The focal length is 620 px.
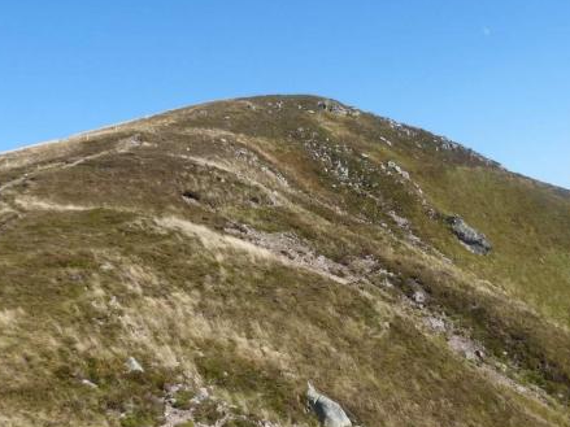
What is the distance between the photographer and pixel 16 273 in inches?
1363

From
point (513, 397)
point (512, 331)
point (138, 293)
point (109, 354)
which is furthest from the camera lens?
point (512, 331)

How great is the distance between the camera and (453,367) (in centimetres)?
4101

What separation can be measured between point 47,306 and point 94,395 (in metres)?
7.12

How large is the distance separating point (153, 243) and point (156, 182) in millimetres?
16177

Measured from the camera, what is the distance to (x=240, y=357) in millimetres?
32666

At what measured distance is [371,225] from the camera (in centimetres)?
6908

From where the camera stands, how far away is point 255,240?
51761mm

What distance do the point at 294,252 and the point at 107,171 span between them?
20244 millimetres

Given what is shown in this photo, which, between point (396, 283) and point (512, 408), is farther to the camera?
point (396, 283)

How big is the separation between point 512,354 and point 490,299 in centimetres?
695

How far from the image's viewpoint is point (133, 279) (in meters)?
36.4

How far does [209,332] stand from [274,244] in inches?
739

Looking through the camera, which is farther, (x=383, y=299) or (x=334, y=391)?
(x=383, y=299)

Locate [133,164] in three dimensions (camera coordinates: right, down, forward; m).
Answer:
(-14.74, -4.73, 63.01)

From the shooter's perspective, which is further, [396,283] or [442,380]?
[396,283]

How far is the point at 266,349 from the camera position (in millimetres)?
34452

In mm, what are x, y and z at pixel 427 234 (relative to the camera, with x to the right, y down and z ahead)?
(17674, 2702, 74080)

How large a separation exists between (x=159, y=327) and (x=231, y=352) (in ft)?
13.0

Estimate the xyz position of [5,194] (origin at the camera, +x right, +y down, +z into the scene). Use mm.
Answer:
(-22854, -1479, 53778)

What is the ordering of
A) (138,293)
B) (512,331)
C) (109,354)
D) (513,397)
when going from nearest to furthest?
(109,354) → (138,293) → (513,397) → (512,331)

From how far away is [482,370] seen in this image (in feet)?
146

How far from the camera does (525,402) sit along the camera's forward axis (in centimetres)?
4193
